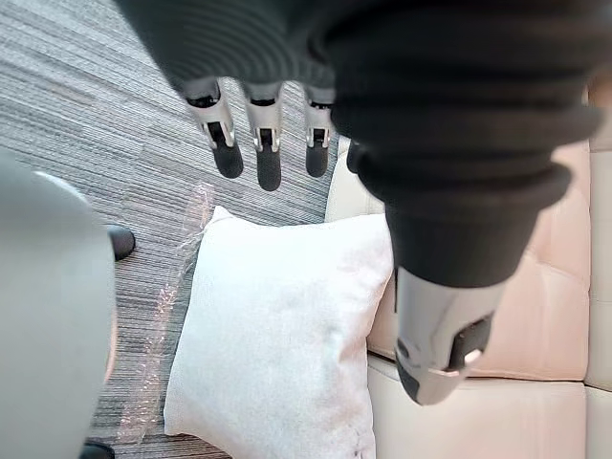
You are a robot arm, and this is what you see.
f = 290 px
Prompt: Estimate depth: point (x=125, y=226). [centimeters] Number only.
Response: 53.0

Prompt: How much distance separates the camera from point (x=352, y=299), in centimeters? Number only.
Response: 34.8

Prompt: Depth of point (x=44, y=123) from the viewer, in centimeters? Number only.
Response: 49.3

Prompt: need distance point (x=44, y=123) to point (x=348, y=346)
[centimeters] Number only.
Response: 61.0

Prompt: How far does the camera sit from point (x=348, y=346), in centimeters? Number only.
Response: 33.5

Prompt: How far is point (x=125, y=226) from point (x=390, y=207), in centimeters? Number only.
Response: 58.6

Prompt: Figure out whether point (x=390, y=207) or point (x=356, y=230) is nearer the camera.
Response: point (x=390, y=207)

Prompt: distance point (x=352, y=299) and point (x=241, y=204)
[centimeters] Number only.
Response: 39.5

